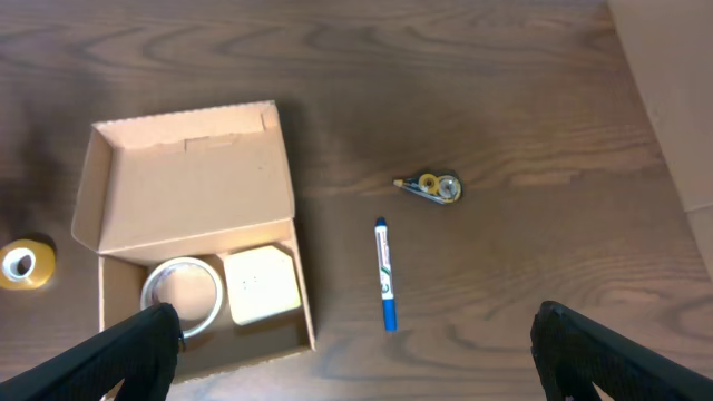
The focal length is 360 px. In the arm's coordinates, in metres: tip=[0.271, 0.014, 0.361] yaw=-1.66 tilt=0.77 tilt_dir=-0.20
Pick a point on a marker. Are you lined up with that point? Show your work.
Marker: pixel (382, 238)
Where the gripper would land if lowered vertically: (323, 325)
Offset right in the picture ≈ 0.073 m
Offset up in the picture ≈ 0.107 m
Picture right, in the arm's axes = (cos(yaw), sin(yaw)) = (cos(-1.66), sin(-1.66)) = (-0.089, -0.996)
Picture up, in the arm's axes = (-sin(yaw), cos(yaw)) = (0.996, -0.089)
Move = offset right × picture right + offset up × picture up = 0.073 × (-0.089, -0.996) + 0.107 × (0.996, -0.089) = (0.100, -0.082) m
New position = tip + move = (0.271, 0.014) + (0.100, -0.082) = (0.371, -0.068) m
Length of the move = √(0.100² + (-0.082)²) = 0.129 m
Lined up (within 0.02 m)? 0.129 ≥ 0.02, so no
